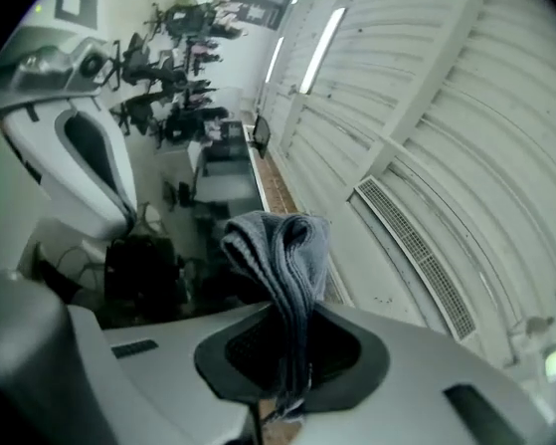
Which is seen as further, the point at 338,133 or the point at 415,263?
the point at 338,133

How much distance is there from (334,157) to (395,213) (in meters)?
1.112

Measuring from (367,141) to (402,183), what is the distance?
0.556m

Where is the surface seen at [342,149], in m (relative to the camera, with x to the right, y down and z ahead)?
(0.712, -0.831, 1.509)

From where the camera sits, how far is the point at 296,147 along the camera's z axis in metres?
2.499

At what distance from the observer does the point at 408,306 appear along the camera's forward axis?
622 mm

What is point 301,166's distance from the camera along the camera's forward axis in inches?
92.98

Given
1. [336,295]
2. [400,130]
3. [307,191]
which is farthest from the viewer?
[307,191]

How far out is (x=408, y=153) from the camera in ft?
2.236

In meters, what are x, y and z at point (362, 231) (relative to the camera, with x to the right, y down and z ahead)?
(0.605, 0.062, 0.975)

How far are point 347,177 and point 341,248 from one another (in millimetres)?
799

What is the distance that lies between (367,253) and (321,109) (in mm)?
2021

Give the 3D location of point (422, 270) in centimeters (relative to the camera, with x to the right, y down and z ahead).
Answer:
(79.1, 26.4, 58.9)

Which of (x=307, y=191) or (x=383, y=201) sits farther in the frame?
(x=307, y=191)

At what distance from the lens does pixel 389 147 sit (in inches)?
34.10

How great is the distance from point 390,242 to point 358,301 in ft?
1.706

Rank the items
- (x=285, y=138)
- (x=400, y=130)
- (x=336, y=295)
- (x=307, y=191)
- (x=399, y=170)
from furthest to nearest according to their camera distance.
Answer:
(x=285, y=138) → (x=307, y=191) → (x=336, y=295) → (x=399, y=170) → (x=400, y=130)

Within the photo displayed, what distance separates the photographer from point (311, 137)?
2068 mm

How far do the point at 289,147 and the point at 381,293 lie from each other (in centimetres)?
279.2

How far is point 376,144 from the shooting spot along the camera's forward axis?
2.968 feet

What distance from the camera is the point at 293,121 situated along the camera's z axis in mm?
2420

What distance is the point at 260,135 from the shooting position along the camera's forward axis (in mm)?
605
